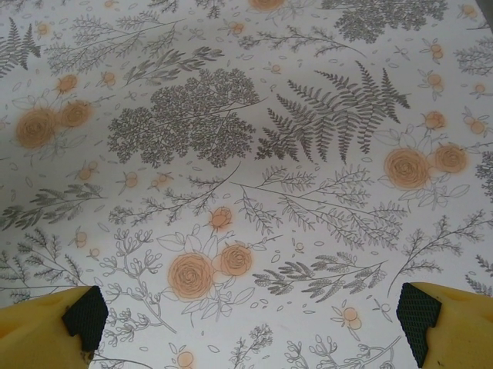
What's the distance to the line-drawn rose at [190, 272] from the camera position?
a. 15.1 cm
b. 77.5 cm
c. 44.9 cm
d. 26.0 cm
d

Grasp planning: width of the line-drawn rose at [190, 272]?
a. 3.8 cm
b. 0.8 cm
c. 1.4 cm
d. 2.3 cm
a

